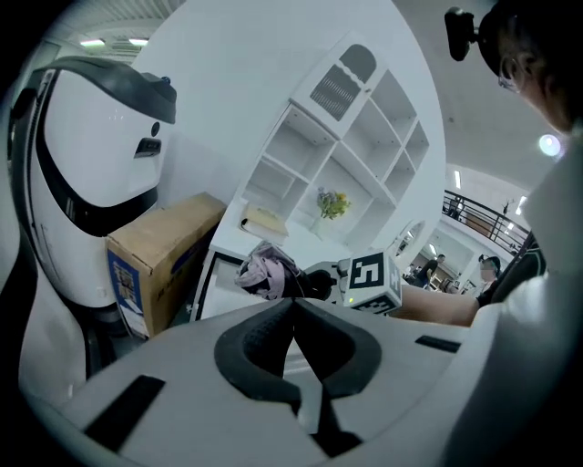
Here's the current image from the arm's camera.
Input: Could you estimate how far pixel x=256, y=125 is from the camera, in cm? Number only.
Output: 68.2
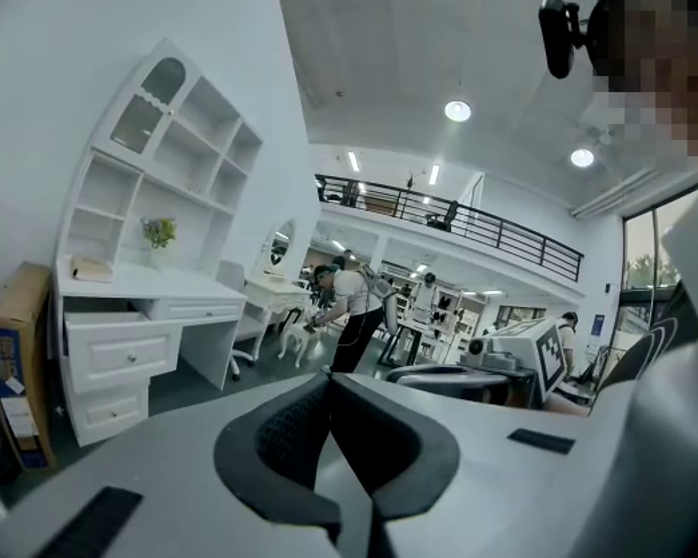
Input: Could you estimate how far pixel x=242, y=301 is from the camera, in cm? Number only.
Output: 124.4
